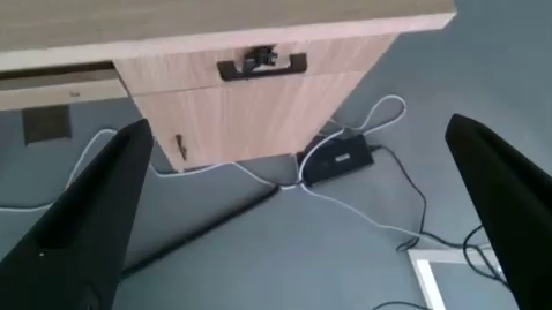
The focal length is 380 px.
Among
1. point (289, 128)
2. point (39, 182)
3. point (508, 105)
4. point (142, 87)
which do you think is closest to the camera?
point (142, 87)

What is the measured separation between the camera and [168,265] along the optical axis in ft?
3.093

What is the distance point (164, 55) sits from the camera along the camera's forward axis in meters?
0.329

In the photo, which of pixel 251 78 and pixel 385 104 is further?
pixel 385 104

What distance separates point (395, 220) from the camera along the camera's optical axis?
1.075m

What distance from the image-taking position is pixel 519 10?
4.366 feet

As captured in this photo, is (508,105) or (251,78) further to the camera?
(508,105)

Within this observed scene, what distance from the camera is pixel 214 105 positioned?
466 mm

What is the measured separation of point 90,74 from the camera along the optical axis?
1.180 feet

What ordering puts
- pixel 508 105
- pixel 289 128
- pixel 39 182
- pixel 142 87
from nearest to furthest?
pixel 142 87, pixel 289 128, pixel 39 182, pixel 508 105

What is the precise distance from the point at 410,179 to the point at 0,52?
104.5 cm

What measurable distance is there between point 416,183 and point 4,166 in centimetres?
109.9

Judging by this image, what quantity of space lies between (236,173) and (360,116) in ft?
1.388

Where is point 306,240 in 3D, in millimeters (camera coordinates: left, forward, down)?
(-80, 1018, 231)

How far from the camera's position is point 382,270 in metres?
1.033

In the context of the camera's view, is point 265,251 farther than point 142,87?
Yes

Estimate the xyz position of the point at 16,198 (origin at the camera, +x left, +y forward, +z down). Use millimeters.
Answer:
(624, 875, 105)

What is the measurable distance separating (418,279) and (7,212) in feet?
3.494

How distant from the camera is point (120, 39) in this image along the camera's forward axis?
0.293 metres

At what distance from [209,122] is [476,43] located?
112.5 cm

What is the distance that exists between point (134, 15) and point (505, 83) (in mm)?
1298

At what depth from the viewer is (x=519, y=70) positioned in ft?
4.164

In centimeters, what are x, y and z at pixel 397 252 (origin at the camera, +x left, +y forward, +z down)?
(-33.5, 105.0, 27.2)
